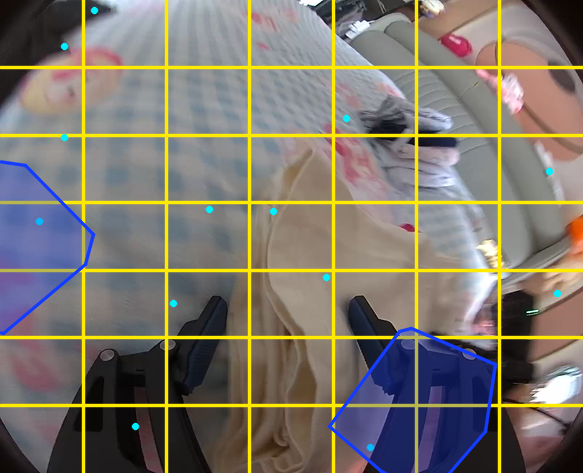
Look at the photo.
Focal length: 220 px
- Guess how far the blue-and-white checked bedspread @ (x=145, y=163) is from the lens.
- 0.106 m.
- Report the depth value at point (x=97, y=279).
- 0.071 m.
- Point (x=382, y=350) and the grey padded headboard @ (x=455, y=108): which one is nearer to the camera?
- Point (x=382, y=350).
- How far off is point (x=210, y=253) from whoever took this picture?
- 0.115 m.
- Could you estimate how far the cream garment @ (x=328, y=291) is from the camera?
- 0.114 m.
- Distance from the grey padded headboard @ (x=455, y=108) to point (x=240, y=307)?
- 1.042 m.
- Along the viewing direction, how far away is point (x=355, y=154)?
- 0.315 m.
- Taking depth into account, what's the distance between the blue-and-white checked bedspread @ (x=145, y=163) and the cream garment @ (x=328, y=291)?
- 0.127 m.
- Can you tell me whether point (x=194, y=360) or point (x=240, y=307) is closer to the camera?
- Point (x=194, y=360).
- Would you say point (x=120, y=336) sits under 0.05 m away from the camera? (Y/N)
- N.
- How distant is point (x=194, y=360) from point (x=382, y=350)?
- 0.070 m.
